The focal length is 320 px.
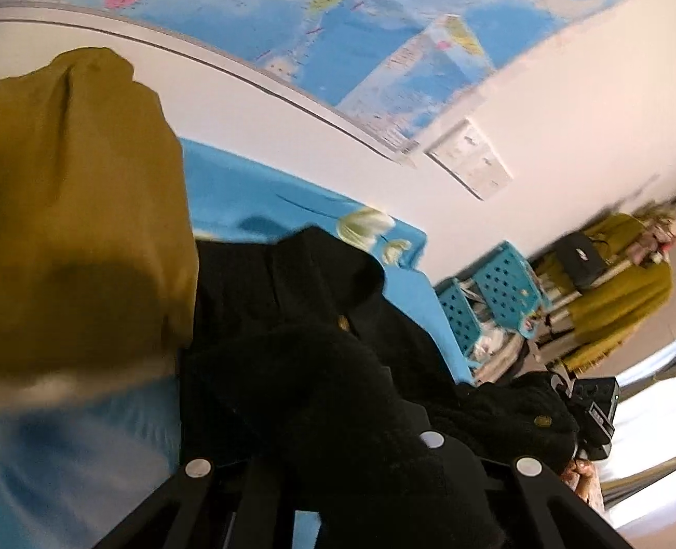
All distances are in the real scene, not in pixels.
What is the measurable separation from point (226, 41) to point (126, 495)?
0.377 meters

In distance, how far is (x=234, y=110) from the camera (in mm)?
303

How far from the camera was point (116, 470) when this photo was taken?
0.150m

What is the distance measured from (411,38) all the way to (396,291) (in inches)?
16.47

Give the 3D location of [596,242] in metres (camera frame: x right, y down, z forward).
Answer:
(0.971, -0.144, 0.915)

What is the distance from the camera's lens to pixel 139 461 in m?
0.167

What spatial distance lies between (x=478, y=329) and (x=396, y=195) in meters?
0.629

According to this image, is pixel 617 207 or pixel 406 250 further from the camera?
pixel 617 207

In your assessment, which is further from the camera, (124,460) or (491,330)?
(491,330)

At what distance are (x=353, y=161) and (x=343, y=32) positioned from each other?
0.661 feet

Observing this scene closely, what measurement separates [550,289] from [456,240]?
0.600 m

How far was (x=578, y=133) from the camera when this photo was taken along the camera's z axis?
0.465 meters

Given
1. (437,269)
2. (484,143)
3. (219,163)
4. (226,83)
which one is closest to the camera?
(226,83)

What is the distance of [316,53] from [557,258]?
1.149m

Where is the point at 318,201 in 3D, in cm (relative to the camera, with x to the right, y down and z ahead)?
(-3.0, -11.0, 47.0)

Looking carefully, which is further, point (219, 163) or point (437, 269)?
point (437, 269)

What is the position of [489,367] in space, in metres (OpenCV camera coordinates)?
(0.573, 0.349, 1.076)

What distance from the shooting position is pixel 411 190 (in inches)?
21.29

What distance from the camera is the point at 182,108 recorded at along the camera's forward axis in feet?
0.902

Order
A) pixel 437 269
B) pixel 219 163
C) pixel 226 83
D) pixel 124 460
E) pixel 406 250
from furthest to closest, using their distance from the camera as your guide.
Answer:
pixel 437 269 → pixel 406 250 → pixel 219 163 → pixel 226 83 → pixel 124 460

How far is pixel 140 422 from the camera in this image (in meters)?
0.184

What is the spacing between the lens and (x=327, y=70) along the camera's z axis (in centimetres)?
29.4

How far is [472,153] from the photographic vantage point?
48.1 centimetres
